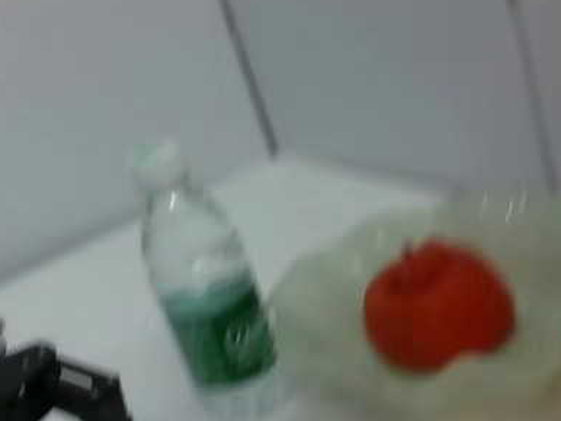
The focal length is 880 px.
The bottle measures six centimetres across.
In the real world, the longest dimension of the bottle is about seventeen centimetres.
